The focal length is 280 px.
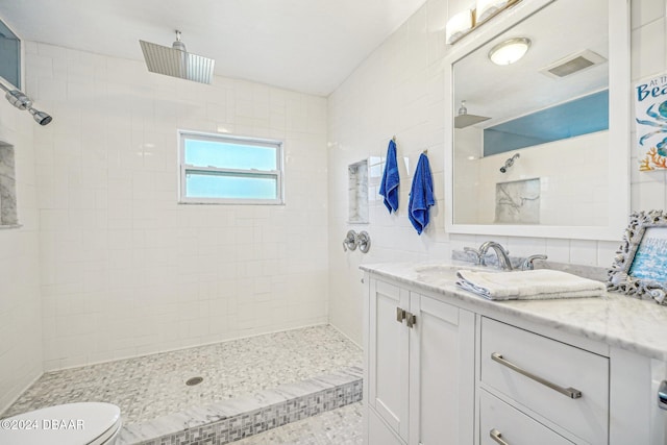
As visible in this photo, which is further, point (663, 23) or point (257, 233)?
point (257, 233)

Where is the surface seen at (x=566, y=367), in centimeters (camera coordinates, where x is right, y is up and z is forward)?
(54, -34, 65)

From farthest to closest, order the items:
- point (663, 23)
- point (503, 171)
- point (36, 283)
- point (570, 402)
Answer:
point (36, 283) → point (503, 171) → point (663, 23) → point (570, 402)

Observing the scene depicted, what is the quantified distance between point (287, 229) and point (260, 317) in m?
0.94

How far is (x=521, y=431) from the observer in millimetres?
732

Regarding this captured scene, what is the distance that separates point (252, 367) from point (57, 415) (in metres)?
1.26

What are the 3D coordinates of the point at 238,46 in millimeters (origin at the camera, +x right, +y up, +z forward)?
(-763, 1408, 2225)

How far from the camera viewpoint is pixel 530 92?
4.11 feet

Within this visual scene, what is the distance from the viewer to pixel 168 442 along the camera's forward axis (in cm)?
148

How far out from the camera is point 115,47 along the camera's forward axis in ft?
7.23

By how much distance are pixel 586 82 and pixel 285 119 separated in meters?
2.46

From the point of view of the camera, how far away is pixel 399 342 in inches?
47.1

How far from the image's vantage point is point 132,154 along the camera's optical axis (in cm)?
239

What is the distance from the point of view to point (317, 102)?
3.10 meters

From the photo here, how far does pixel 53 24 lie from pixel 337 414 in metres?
3.31

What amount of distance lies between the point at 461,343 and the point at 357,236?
1.65m

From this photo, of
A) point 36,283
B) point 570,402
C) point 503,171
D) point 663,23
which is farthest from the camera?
point 36,283

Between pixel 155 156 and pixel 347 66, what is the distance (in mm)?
1897

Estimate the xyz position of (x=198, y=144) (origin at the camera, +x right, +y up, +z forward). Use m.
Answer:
(-1.30, 0.76, 2.69)

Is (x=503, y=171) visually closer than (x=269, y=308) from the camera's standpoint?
Yes

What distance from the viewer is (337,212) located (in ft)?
9.65

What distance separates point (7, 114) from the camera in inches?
72.9

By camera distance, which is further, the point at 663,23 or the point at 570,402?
the point at 663,23
